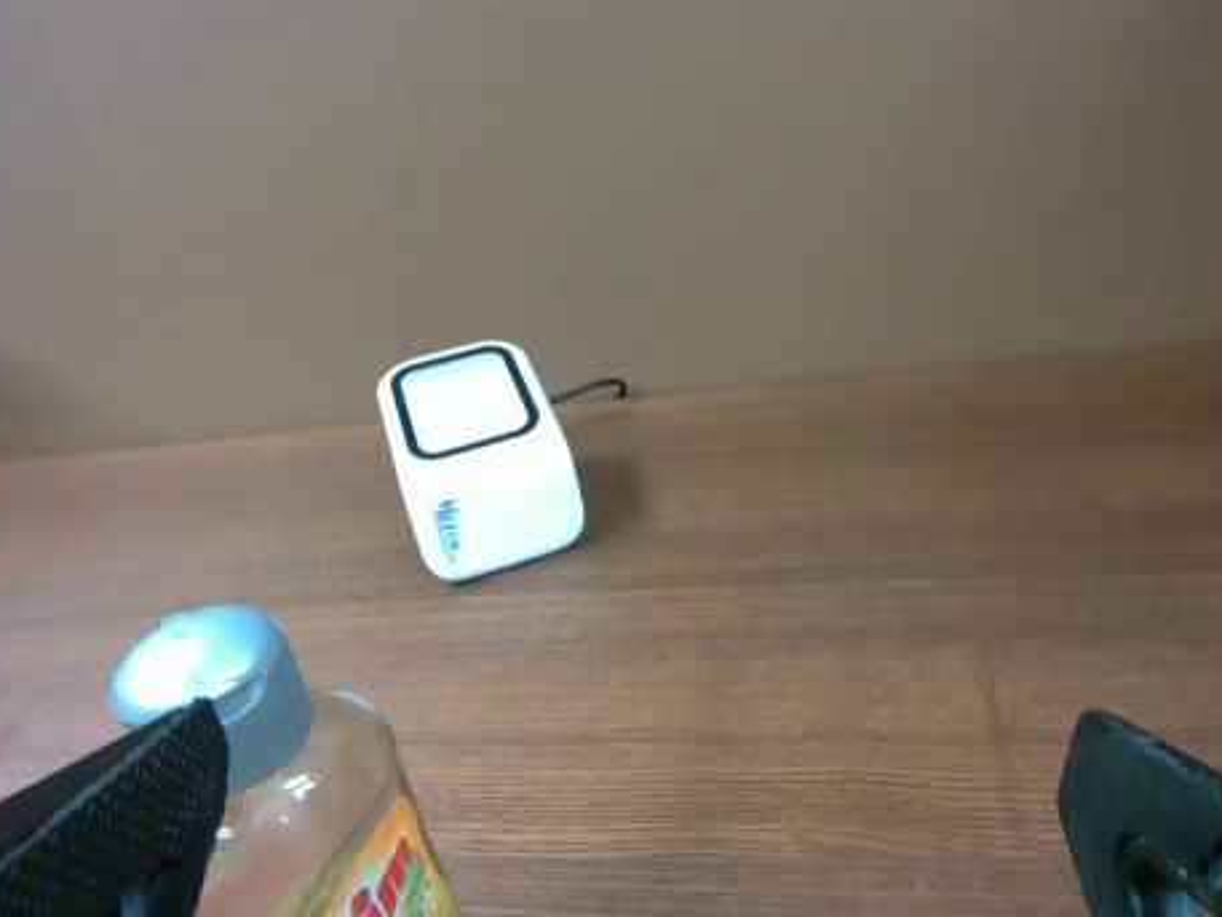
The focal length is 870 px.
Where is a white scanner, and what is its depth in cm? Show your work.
Location: (482, 461)
Edges: (400, 481), (559, 432)
Size in the image = sqrt((559 - 400)**2 + (481 - 432)**2) = 166 px
Real size ~ 8.7 cm
Depth = focal length * real size / size in the image = 870 * 8.7 / 166 = 45.6 cm
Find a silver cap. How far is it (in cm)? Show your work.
Location: (215, 653)
Edges: (145, 639), (307, 739)
Size in the image = sqrt((307 - 145)**2 + (739 - 639)**2) = 190 px
Real size ~ 3.6 cm
Depth = focal length * real size / size in the image = 870 * 3.6 / 190 = 16.5 cm
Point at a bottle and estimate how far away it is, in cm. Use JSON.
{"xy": [322, 851], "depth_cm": 16.9}
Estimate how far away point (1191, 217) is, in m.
0.536
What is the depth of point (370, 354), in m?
0.646
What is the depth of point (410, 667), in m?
0.404
